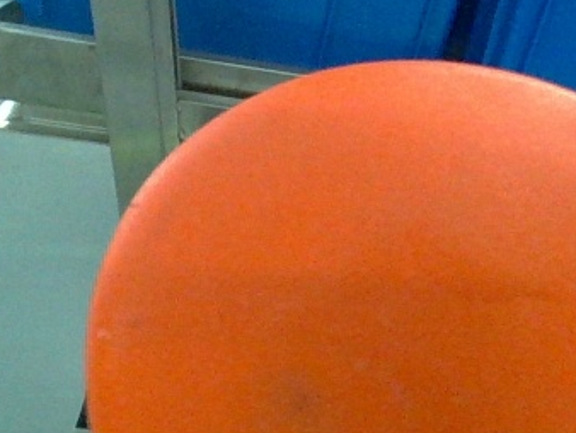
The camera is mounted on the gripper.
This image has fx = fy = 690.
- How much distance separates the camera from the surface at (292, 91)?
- approx. 81 millimetres
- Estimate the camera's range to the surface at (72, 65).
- approx. 652 millimetres
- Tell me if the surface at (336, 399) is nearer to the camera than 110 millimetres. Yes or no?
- yes
